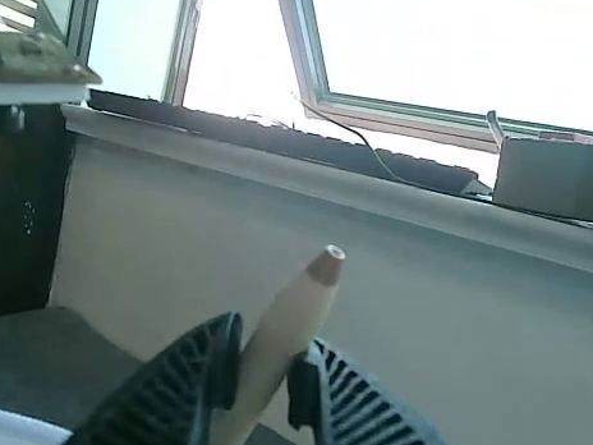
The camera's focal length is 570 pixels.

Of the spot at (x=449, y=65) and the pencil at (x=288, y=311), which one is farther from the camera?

spot at (x=449, y=65)

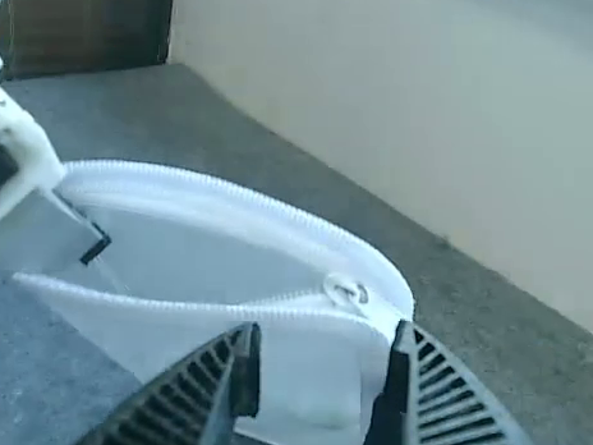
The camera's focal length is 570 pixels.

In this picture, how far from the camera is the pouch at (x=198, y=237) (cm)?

16.9

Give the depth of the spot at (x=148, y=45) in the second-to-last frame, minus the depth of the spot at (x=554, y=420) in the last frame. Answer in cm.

48.3

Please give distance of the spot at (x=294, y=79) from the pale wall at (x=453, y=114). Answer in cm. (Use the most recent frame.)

19.4

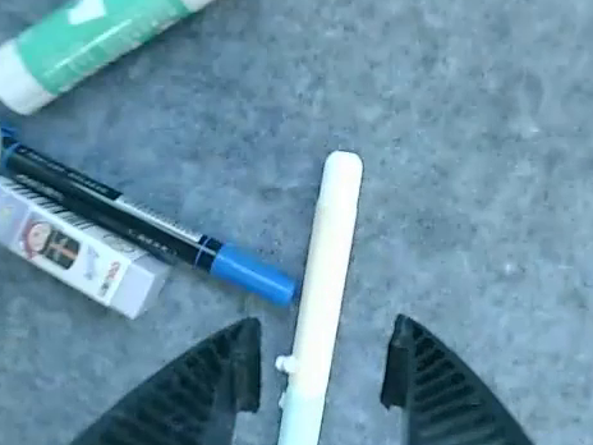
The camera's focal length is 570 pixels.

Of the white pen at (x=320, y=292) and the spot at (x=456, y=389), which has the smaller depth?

spot at (x=456, y=389)

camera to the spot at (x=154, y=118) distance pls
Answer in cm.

18.2

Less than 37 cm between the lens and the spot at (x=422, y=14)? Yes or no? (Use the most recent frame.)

Yes

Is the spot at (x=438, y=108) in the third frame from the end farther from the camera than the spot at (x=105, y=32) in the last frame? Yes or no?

Yes

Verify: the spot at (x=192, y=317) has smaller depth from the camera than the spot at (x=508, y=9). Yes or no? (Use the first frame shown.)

Yes

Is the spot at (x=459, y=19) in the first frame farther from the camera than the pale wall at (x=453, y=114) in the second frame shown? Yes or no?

Yes

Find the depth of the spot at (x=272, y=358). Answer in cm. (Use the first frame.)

12.1

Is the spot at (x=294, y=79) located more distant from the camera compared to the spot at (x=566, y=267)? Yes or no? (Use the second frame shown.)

Yes

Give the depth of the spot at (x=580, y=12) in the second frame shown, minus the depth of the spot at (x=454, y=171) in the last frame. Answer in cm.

24.2

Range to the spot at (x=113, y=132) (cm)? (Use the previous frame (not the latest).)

59.0

